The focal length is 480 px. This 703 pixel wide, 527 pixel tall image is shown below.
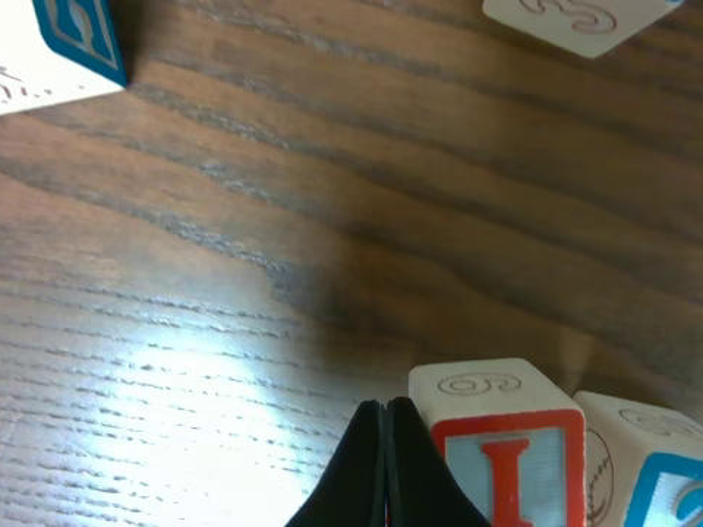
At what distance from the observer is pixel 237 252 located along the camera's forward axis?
0.370 feet

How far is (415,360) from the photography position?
11.6 centimetres

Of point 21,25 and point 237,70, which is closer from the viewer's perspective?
point 21,25

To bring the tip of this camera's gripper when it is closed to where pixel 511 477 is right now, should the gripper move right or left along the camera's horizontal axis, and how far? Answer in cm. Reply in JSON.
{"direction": "right", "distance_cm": 2.4}

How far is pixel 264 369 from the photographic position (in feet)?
0.380

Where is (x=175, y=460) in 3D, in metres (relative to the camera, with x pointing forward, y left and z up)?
(0.119, 0.043, -0.048)

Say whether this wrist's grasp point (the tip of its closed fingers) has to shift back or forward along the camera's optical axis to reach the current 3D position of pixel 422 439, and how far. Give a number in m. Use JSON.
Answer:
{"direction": "back", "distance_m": 0.022}

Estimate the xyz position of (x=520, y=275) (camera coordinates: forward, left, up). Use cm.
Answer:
(11.3, -4.1, -0.3)

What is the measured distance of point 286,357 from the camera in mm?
116

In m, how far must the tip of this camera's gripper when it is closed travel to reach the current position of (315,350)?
0.028

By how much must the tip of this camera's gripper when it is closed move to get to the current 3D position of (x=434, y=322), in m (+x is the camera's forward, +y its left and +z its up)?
(0.020, -0.015, 0.020)

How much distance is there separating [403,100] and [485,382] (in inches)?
2.59

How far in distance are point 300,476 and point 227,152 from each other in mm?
80

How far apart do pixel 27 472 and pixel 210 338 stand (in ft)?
0.182

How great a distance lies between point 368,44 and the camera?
0.107 metres

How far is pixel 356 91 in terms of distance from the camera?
0.109 metres

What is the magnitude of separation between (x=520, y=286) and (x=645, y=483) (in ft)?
0.156

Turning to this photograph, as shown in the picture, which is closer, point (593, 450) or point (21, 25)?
point (21, 25)

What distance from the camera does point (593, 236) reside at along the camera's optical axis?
0.368 ft

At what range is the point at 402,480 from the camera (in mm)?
64

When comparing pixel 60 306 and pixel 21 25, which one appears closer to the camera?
pixel 21 25

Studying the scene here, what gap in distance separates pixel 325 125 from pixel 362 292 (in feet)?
0.130

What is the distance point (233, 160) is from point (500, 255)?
6.6 cm

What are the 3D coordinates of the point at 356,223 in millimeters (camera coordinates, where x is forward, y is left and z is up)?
(112, -1, 9)

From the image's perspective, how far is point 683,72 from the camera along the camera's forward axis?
10.8 centimetres
